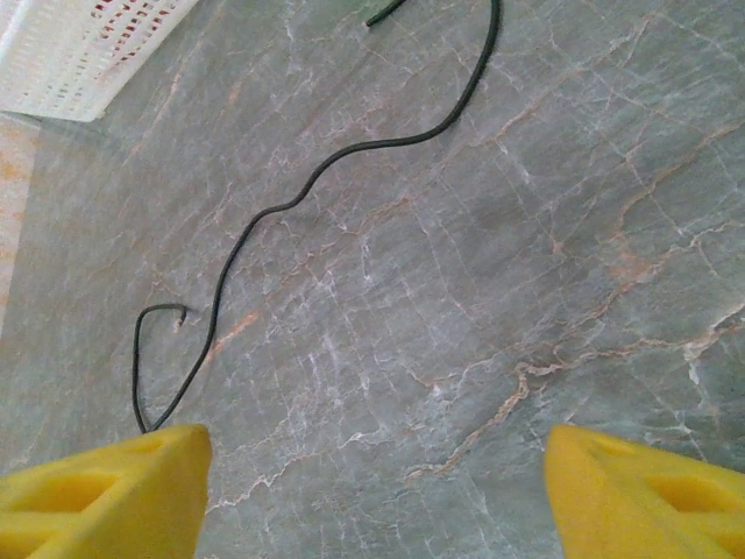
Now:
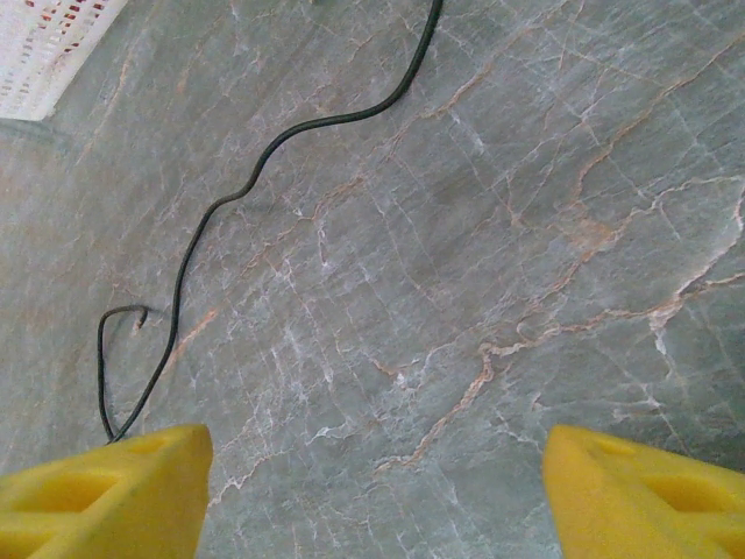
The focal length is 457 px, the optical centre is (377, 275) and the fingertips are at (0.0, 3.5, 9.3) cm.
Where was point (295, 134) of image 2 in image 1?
[344, 152]
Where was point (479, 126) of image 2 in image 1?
[525, 158]
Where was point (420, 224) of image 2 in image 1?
[464, 246]
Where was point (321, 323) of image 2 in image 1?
[361, 333]
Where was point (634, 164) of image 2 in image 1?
[675, 204]
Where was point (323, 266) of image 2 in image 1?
[365, 279]
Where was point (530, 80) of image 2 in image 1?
[577, 119]
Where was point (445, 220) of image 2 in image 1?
[488, 244]
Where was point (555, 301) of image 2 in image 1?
[593, 326]
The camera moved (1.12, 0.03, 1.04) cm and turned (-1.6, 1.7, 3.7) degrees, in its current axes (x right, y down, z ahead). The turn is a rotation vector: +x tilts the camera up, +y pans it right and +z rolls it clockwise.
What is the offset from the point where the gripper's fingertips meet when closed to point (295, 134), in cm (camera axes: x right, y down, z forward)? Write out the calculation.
In image 1: (344, 152)
Lens distortion: small
Without the rotation = (344, 152) rotated by (1.6, -1.7, -3.7) degrees = (322, 141)
Shift in x = 322 − 295 = 27 px
Pixels from centre = 322 − 377 = -55 px
Depth = (focal length × move right − pixels from centre × move ahead) / shift = (457 × 1.12 − (-55) × 1.04) / 27 = (511.84 − (-57.2)) / 27 = 569.04 / 27 = 21.1 cm
Right of the camera = (x − centre x) × depth / focal length = (295 − 377) × 21.1 / 457 = -3.8 cm
Down from the camera = (y − centre y) × depth / focal length = (134 − 275) × 21.1 / 457 = -6.5 cm
Offset = (right, down, depth) − fingertips = (-3.8, -6.5, 21.1) − (0.0, 3.5, 9.3) = (-3.8, -10.0, 11.8) cm
Between the fingers? no
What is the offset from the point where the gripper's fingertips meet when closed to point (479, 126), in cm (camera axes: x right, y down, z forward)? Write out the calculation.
In image 1: (525, 158)
Lens distortion: small
Without the rotation = (525, 158) rotated by (1.6, -1.7, -3.7) degrees = (503, 137)
Shift in x = 503 − 479 = 24 px
Pixels from centre = 503 − 377 = 126 px
Depth = (focal length × move right − pixels from centre × move ahead) / shift = (457 × 1.12 − 126 × 1.04) / 24 = (511.84 − 131.04) / 24 = 380.8 / 24 = 15.9 cm
Right of the camera = (x − centre x) × depth / focal length = (479 − 377) × 15.9 / 457 = 3.5 cm
Down from the camera = (y − centre y) × depth / focal length = (126 − 275) × 15.9 / 457 = -5.2 cm
Offset = (right, down, depth) − fingertips = (3.5, -5.2, 15.9) − (0.0, 3.5, 9.3) = (3.5, -8.7, 6.6) cm
Between the fingers? no
